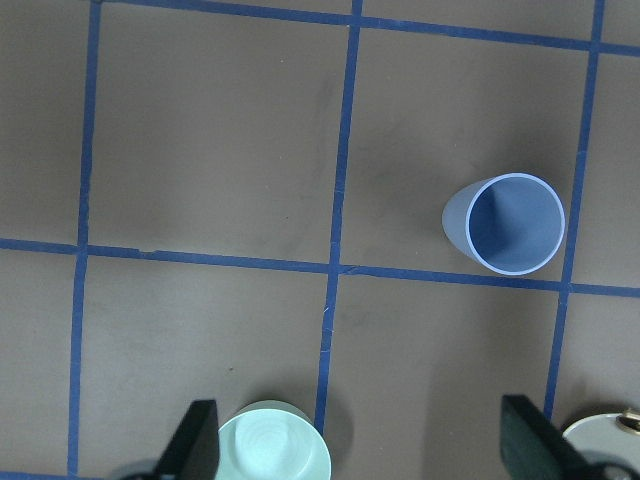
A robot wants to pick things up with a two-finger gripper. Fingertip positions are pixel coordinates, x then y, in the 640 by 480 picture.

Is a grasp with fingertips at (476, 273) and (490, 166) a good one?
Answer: Yes

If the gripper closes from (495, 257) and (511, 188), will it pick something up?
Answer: No

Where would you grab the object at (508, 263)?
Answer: [[491, 275], [509, 168]]

